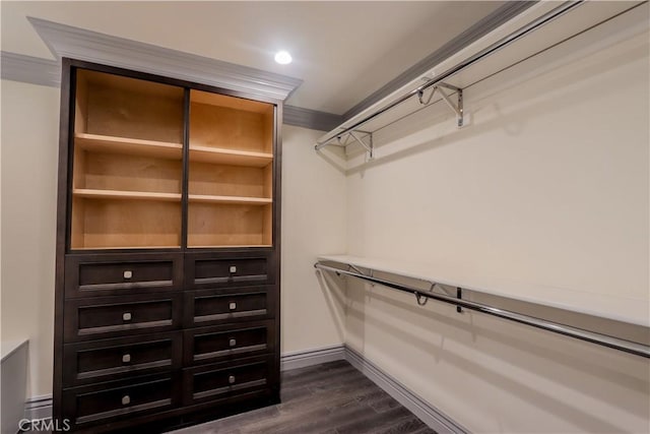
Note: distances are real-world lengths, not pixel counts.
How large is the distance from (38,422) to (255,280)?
160 centimetres

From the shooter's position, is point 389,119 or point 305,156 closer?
point 389,119

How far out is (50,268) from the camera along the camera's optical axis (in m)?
2.03

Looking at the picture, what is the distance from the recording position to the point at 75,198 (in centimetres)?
185

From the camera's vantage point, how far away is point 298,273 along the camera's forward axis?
9.09ft

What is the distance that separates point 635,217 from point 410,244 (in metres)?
1.18

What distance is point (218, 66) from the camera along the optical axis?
6.68ft

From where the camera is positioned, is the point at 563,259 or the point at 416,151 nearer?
the point at 563,259

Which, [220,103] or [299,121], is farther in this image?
[299,121]

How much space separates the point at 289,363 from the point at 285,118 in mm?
2173

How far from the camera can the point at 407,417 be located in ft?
6.55

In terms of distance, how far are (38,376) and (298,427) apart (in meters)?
1.73

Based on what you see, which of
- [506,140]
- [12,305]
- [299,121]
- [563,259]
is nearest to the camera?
[563,259]

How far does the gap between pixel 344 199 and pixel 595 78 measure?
2.04 meters

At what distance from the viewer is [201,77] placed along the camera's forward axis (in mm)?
2033

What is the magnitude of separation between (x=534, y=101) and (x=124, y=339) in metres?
2.53

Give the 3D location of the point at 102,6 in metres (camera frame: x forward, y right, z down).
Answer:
(1.55, -1.13, -1.07)

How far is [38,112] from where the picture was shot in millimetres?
2025

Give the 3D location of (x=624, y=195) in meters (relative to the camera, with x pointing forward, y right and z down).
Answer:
(1.11, 1.09, -0.08)

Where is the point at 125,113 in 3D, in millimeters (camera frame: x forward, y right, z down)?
(2176, -1423, -738)

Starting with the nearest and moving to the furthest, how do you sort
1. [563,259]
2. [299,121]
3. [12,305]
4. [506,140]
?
[563,259] → [506,140] → [12,305] → [299,121]

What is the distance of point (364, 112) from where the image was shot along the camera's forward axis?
6.68ft

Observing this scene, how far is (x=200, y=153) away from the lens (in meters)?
2.20
